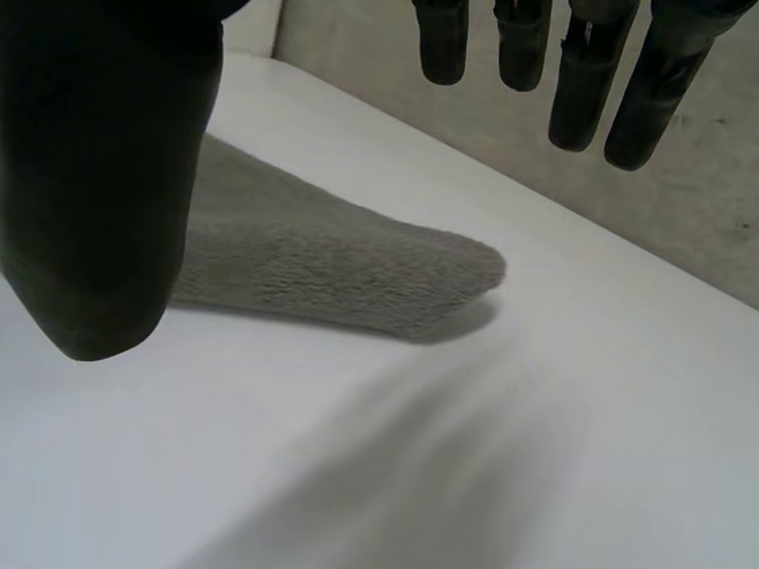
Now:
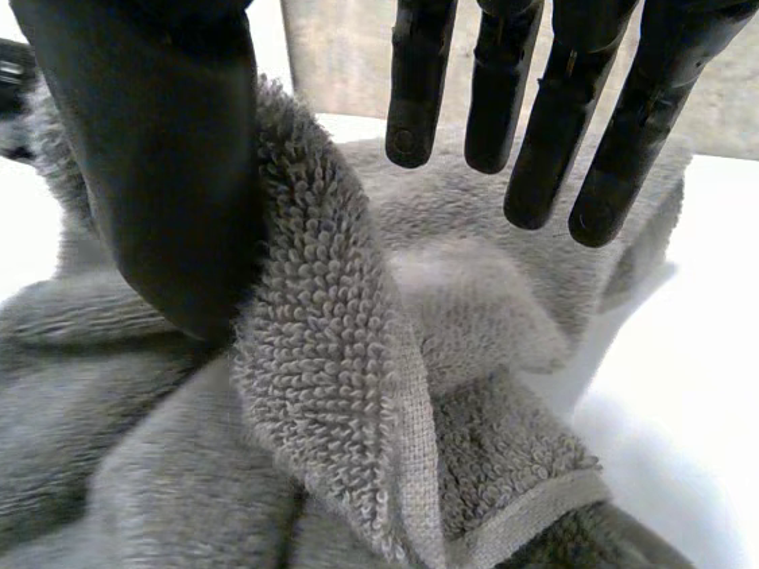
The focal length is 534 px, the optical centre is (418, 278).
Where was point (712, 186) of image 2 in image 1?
[627, 276]
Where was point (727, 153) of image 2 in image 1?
[648, 247]
